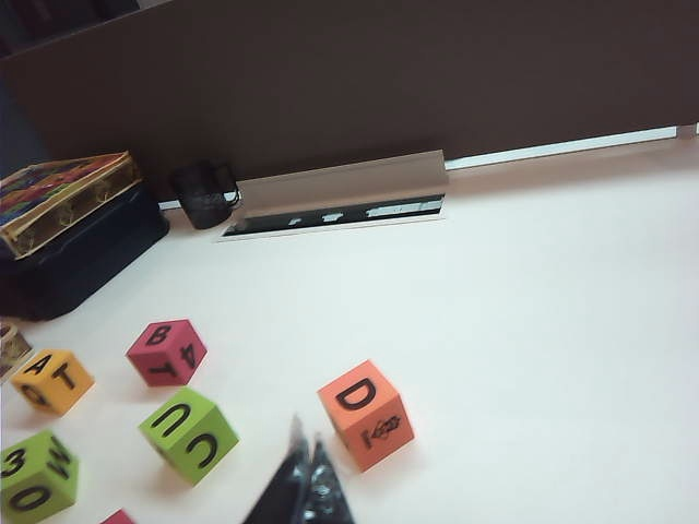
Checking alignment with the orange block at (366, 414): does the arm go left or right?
Right.
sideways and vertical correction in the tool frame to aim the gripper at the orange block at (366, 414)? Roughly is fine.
Right 1 centimetre; down 21 centimetres.
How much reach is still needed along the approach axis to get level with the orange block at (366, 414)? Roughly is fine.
Approx. 19 centimetres.
